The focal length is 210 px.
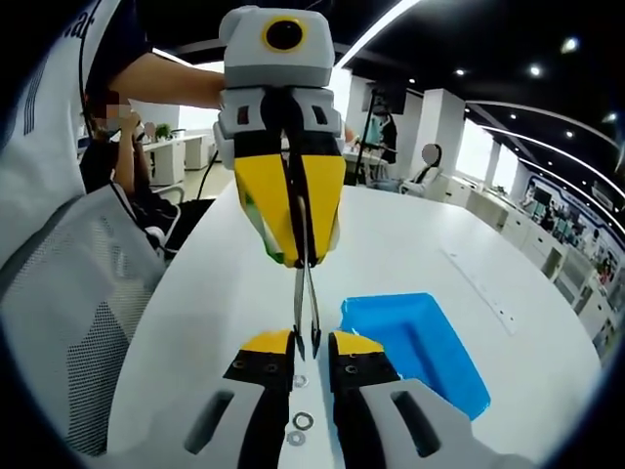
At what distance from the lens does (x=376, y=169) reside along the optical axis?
228.2cm

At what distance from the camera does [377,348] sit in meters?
0.08

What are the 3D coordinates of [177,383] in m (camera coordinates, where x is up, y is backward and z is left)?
(-0.141, -0.129, 0.134)

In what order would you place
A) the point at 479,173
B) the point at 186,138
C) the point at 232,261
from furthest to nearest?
the point at 479,173 → the point at 186,138 → the point at 232,261

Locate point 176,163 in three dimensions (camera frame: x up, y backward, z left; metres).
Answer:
(1.215, -2.630, 2.245)

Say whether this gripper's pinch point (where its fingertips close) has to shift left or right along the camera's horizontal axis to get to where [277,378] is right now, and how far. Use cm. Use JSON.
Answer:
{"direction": "left", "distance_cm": 1.8}

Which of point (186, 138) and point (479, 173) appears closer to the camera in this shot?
point (186, 138)

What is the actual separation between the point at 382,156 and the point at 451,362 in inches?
97.52

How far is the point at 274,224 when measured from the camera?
0.244 feet

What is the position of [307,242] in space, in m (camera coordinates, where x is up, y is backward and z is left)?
(-0.002, -0.077, 0.003)

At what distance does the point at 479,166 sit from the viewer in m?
3.71

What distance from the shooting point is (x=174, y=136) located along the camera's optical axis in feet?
9.73

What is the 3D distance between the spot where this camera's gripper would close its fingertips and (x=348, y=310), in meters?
0.07

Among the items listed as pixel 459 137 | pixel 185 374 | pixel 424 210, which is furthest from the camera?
pixel 459 137

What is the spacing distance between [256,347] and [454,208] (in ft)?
3.68

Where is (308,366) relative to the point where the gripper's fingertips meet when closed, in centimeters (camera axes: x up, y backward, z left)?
(-7.0, -5.8, 1.1)

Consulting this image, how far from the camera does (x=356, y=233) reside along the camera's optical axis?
18.26 inches

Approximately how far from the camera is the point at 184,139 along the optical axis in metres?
2.74

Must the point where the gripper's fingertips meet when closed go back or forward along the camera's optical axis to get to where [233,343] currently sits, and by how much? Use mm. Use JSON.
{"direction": "forward", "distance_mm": 66}

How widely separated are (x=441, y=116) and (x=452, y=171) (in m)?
1.22

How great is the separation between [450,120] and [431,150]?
93.18 inches

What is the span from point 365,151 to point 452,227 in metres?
1.84

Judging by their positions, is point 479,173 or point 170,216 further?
point 479,173

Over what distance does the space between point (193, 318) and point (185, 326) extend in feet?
0.06

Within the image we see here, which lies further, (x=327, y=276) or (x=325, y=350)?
(x=327, y=276)

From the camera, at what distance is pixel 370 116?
1642mm

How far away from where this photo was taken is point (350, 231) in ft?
1.53
